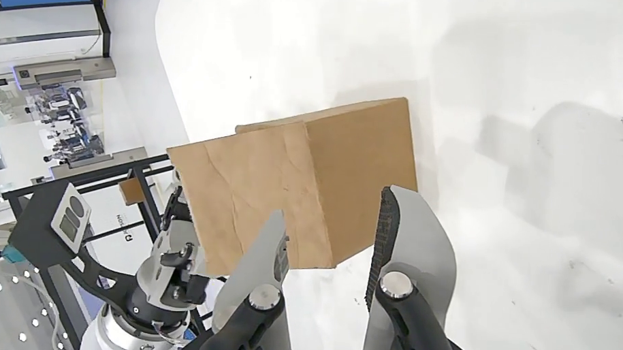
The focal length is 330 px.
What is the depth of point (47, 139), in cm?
409.9
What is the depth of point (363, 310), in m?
0.322
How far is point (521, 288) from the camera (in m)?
0.181
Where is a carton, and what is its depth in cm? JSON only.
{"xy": [302, 186], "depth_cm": 16.4}
